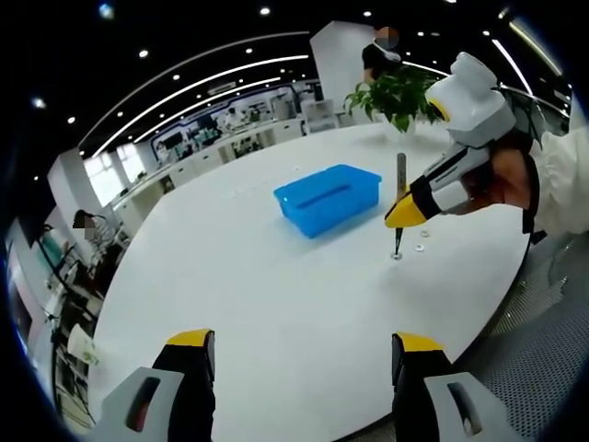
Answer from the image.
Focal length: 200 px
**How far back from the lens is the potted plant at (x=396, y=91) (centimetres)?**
I'd estimate 45.2cm.

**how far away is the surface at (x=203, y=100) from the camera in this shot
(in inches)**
The depth is 149.5in.

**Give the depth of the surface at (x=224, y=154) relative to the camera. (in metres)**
It's about 2.583m away.

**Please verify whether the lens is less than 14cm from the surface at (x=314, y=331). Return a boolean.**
false

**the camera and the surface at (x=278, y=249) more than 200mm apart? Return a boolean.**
true

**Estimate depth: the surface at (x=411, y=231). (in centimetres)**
It's 26.7cm away.

